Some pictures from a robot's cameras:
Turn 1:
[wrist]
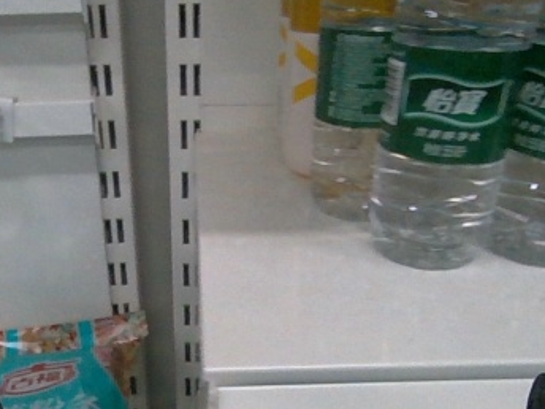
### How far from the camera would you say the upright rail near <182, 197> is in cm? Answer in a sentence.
The upright rail near <182, 197> sits 61.0 cm from the camera.

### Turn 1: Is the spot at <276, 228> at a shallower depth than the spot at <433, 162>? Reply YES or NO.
NO

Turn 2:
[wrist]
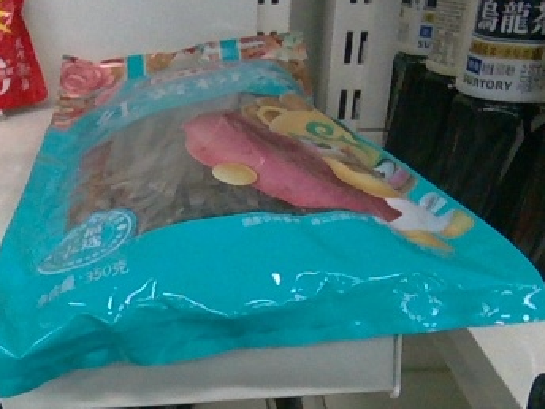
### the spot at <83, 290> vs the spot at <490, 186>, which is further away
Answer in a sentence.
Of the spot at <83, 290> and the spot at <490, 186>, the more distant from the viewpoint is the spot at <490, 186>.

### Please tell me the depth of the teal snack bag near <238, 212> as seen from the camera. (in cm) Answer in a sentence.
Measured from the camera, the teal snack bag near <238, 212> is 24.9 cm away.

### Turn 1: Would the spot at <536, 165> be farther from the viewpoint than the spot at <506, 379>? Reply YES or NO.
YES

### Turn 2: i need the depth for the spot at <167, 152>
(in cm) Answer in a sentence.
The camera's distance to the spot at <167, 152> comes out to 31.6 cm.

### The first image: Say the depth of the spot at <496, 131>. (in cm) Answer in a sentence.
Looking through the camera, the spot at <496, 131> is about 32.8 cm away.

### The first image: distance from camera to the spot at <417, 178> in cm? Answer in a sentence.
The distance from the camera to the spot at <417, 178> is 33.9 cm.

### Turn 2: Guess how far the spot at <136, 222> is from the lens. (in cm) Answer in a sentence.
Measured from the camera, the spot at <136, 222> is 25.4 cm away.

